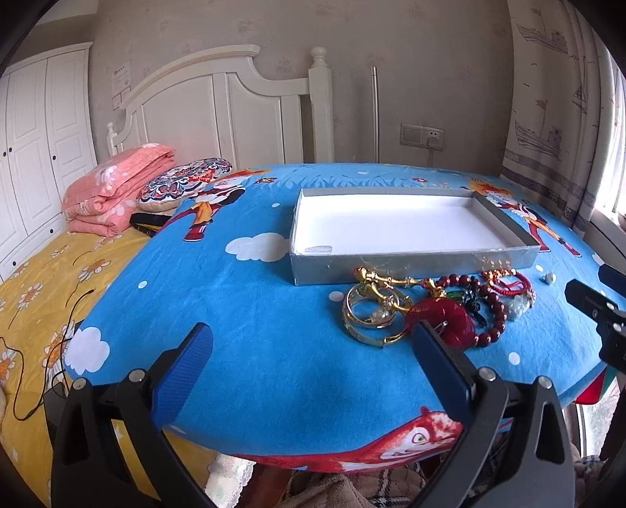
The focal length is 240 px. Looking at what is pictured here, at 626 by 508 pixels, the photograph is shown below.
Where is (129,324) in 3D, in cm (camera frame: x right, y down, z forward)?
(-17.6, 6.5, 17.7)

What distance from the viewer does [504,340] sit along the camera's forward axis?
141mm

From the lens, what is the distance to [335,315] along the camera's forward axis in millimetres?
187

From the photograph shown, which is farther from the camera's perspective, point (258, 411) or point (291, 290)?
point (291, 290)

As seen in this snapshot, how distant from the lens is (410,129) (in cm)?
77.8

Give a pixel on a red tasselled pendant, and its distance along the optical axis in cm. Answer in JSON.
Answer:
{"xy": [442, 318], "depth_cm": 13.5}

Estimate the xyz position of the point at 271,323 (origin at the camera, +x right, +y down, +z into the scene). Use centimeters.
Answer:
(-3.2, 5.2, 18.3)

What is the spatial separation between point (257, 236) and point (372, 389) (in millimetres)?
225

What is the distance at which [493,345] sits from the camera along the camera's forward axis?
0.463ft

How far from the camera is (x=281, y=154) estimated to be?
93.3 cm

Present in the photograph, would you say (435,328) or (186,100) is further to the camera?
(186,100)

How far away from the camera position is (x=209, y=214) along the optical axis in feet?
1.22

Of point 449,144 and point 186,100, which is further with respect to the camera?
point 186,100

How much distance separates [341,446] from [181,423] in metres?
0.10

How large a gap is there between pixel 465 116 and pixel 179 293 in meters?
1.03

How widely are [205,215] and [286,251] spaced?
189mm

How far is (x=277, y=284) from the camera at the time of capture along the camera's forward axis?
0.724 feet

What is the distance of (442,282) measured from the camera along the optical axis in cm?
19.5
